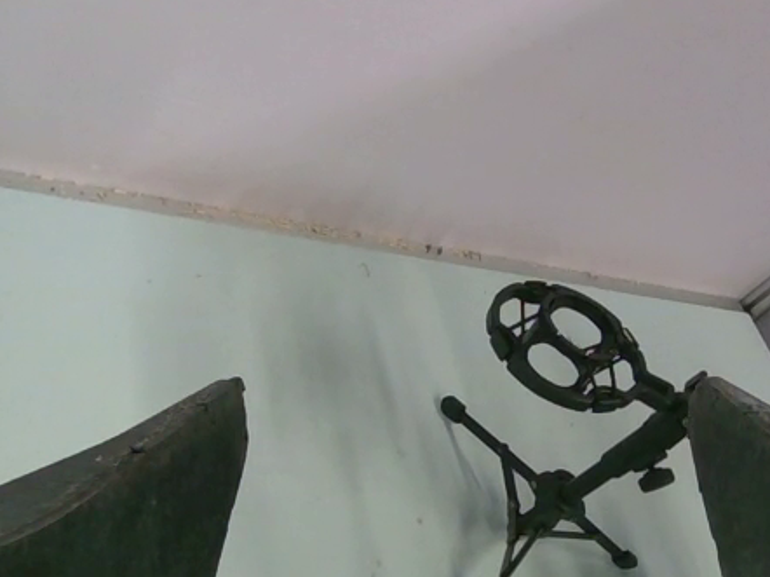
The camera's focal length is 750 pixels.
[request] sideways move needed to align with the tripod stand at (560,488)?
[reply] 5.9 centimetres right
[request] Is the gripper going to be short of the tripod stand even after moving 20 centimetres in the direction it points? (yes/no)
[reply] No
